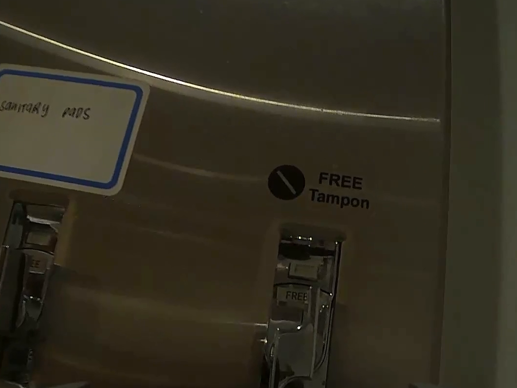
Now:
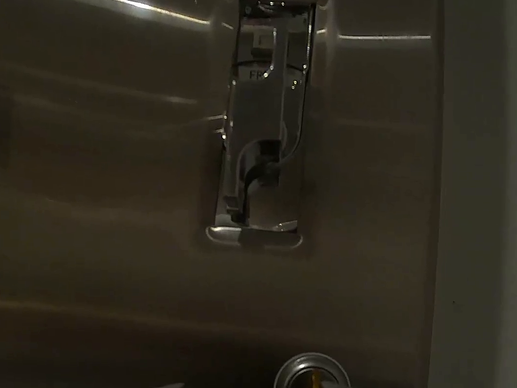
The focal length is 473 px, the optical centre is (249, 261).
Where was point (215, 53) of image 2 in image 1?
[260, 276]
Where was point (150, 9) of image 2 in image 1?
[209, 237]
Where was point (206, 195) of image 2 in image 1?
out of view
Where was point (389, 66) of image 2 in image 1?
[397, 296]
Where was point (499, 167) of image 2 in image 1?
[489, 349]
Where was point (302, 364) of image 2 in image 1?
out of view
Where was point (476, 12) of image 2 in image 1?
[475, 210]
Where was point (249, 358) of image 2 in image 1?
out of view
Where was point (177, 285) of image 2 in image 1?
out of view
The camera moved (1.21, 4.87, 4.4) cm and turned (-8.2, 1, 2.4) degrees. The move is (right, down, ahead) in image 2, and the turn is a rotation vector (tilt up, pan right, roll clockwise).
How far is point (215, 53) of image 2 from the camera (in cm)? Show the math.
In image 1: (260, 276)
Lens distortion: small
Without the rotation = (260, 276) rotated by (8.2, -1, -2.4) degrees = (251, 208)
Shift in y = 208 − 53 = 155 px
Pixels from centre = 208 − 261 = -53 px
Depth = (focal length × move down − pixels from centre × move ahead) / shift = (473 × 4.87 − (-53) × 4.4) / 155 = (2303.51 − (-233.2)) / 155 = 2536.71 / 155 = 16.4 cm
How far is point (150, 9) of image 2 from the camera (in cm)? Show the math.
In image 1: (209, 237)
Lens distortion: too large to triangulate
Estimated depth ≈ 15.6 cm
